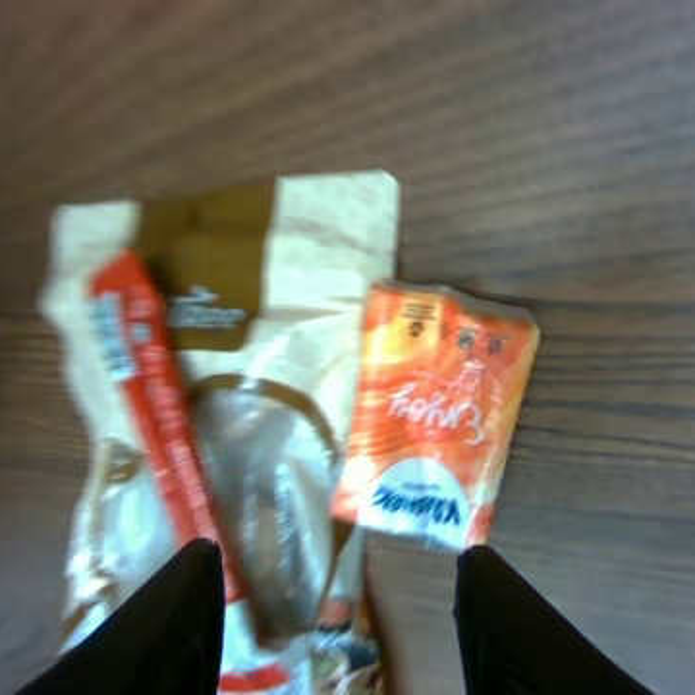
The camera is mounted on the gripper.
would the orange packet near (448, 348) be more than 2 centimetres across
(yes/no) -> yes
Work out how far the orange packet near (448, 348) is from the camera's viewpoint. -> approx. 7.0 inches
